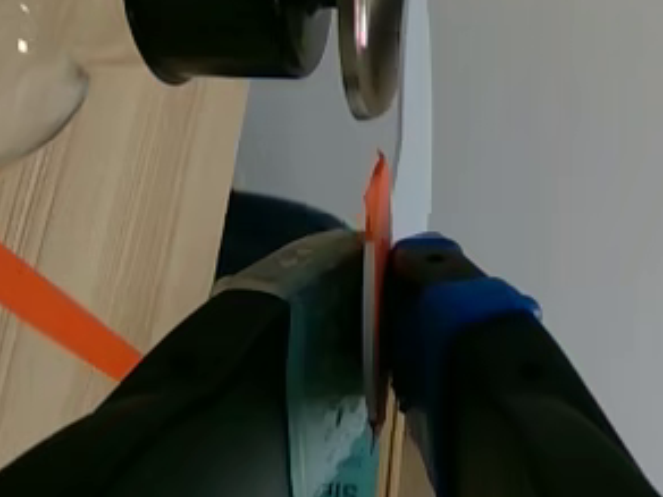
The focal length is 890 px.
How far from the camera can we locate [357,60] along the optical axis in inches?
5.46

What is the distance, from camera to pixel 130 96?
0.43 metres

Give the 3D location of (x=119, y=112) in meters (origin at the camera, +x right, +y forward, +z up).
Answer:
(-0.095, 0.421, 0.062)

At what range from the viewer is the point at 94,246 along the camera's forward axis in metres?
0.40

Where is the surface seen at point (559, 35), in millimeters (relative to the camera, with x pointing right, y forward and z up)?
(216, 823, 203)

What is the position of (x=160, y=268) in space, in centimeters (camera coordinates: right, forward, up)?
(-8.6, 47.2, -1.0)

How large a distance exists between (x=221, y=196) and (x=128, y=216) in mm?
127

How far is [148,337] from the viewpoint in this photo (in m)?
0.46

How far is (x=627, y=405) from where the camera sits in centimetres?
96.7

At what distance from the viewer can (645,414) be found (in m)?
0.97

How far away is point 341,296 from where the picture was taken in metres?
0.11

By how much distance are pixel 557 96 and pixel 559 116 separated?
0.82 inches

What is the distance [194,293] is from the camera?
0.52 meters

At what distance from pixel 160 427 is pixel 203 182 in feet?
1.48

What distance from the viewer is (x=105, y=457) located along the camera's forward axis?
3.02 inches
